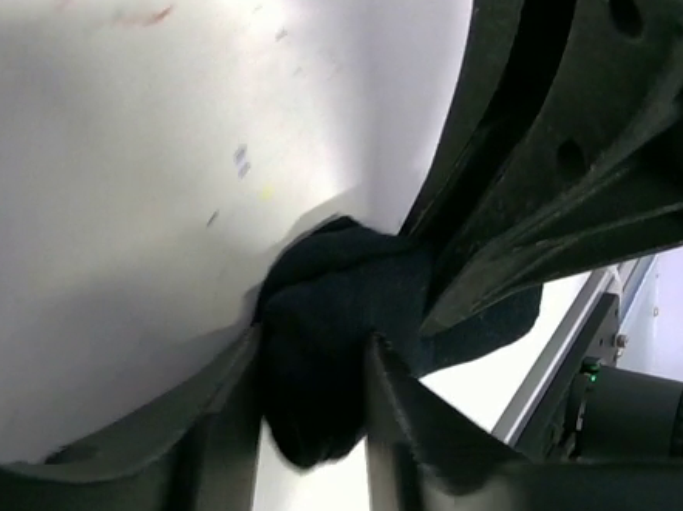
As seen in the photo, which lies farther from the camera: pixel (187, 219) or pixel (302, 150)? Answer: Pixel (302, 150).
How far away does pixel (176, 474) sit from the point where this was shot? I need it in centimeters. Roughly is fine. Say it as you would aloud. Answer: Eight centimetres.
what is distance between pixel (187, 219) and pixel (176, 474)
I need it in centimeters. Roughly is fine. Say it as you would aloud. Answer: Seven centimetres.
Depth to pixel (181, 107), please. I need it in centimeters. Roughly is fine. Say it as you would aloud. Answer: Thirteen centimetres.
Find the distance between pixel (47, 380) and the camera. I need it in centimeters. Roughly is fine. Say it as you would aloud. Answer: Eleven centimetres.
